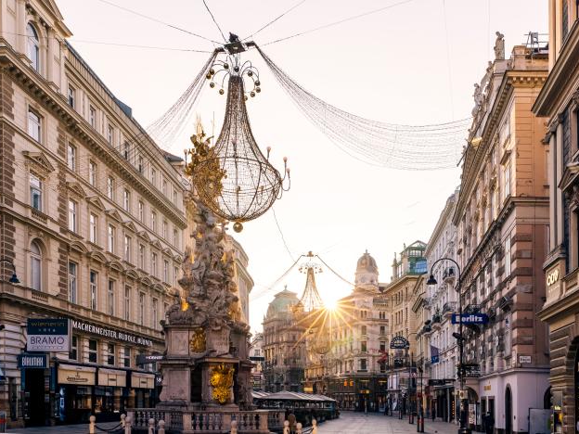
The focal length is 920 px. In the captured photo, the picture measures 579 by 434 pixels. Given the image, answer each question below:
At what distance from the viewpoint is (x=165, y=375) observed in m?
38.7

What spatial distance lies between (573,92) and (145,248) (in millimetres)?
52508

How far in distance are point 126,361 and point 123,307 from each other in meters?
3.93

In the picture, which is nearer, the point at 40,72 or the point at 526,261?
the point at 526,261

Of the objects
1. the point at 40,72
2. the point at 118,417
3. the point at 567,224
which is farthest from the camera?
the point at 118,417

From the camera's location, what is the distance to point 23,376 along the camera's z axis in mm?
46717

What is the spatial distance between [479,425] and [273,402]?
17.1 m

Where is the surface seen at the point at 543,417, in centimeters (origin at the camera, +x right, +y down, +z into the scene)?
(1035, 820, 3710)

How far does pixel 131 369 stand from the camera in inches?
2604

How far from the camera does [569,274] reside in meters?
28.5

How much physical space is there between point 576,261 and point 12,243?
28.5m

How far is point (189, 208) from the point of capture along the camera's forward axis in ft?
150

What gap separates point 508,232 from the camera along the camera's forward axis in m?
45.7

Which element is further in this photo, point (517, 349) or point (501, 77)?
point (501, 77)

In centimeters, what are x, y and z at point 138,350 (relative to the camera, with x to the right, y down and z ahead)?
(-1160, 1026, 7135)

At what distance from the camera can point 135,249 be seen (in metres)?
72.7

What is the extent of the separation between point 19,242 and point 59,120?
990 cm

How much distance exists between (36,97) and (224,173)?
1723 centimetres

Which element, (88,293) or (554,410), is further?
(88,293)

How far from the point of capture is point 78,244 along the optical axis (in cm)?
5642

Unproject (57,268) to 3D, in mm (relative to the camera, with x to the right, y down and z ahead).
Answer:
(-13150, 2917, 52652)

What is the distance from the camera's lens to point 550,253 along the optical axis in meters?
31.8

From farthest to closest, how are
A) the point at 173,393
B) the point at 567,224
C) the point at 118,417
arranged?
the point at 118,417 > the point at 173,393 > the point at 567,224
